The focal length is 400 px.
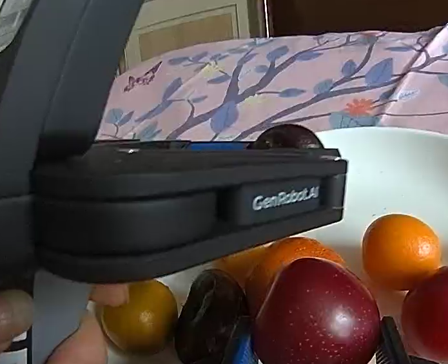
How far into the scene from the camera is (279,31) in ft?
3.56

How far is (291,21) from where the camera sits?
1.05 metres

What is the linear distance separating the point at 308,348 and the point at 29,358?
79 millimetres

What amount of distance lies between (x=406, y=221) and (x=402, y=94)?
19.2cm

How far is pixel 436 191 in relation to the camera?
201 millimetres

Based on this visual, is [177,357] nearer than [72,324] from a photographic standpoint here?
No

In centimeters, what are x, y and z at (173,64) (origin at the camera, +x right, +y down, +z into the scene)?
(-7.7, -16.6, 54.8)

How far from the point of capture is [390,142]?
22.4 cm

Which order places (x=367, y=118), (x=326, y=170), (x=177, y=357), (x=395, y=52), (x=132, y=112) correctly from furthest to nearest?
1. (x=132, y=112)
2. (x=395, y=52)
3. (x=367, y=118)
4. (x=177, y=357)
5. (x=326, y=170)

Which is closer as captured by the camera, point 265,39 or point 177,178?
point 177,178

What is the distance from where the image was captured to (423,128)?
0.27 metres

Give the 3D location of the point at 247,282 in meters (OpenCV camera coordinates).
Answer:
(0.009, 0.042, 0.165)

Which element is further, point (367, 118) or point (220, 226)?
point (367, 118)

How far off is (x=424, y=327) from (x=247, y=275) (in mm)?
77

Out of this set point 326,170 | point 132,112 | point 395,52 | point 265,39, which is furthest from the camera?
point 265,39

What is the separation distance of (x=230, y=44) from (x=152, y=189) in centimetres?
51.5

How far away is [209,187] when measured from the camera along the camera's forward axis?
0.246ft

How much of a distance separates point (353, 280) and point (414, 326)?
0.05m

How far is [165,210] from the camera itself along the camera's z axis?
2.73 inches

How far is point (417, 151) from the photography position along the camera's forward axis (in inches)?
8.44

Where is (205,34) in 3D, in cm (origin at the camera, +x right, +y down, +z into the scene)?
(-7.1, -44.8, 115.9)

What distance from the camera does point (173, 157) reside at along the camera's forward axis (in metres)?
0.08

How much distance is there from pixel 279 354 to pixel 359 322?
2.4 cm
